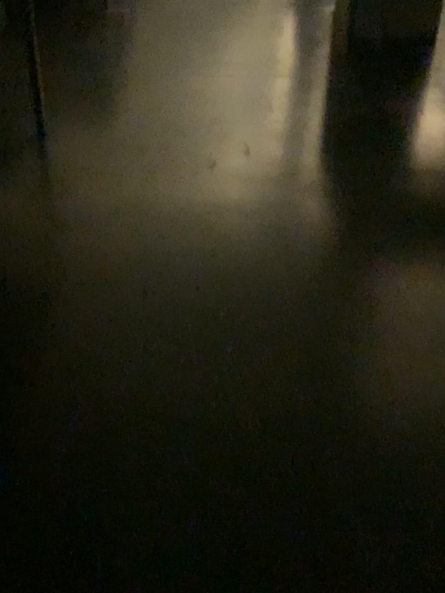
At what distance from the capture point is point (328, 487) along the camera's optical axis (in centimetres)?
171

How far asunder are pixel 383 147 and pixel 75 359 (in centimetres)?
156

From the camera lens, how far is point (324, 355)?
2.04 meters

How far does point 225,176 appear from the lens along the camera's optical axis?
9.10 feet

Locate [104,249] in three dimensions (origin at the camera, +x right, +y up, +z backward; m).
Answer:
(-0.36, 0.14, -2.39)

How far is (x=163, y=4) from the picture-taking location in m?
4.30

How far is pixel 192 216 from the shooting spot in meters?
2.56

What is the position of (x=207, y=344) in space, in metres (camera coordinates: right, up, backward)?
(-0.04, -0.12, -2.07)

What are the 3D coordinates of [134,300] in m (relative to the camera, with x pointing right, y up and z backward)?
(-0.25, -0.01, -2.20)

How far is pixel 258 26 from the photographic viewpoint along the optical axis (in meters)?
4.04

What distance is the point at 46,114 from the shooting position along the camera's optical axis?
10.2ft

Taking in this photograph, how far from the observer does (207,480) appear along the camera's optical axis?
1.71 meters

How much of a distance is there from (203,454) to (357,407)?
0.39 metres

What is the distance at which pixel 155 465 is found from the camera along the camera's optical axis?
1738 mm

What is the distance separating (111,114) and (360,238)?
1235 mm
